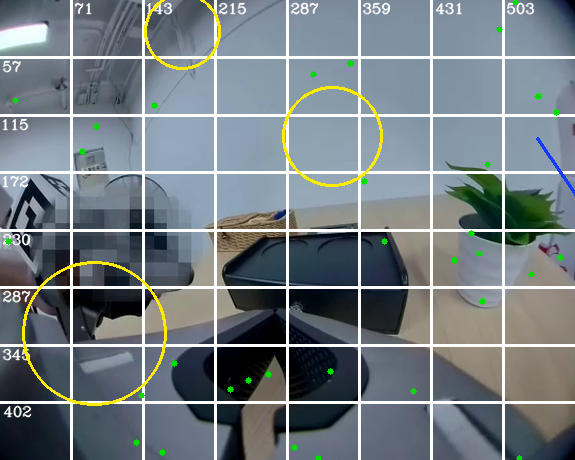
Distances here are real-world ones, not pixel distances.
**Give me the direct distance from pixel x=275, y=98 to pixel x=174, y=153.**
Around 115.0 centimetres

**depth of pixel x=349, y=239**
Around 25.8 centimetres

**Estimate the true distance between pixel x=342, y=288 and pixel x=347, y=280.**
Around 1.2 centimetres

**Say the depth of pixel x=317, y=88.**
Around 65.9 centimetres

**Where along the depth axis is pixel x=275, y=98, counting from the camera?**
Around 75.7 centimetres

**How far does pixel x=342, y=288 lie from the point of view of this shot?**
Around 15.9 centimetres

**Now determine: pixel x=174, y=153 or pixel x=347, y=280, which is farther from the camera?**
Pixel x=174, y=153

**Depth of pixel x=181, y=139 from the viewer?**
Around 117.6 centimetres

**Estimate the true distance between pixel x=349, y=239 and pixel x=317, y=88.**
Around 83.4 centimetres

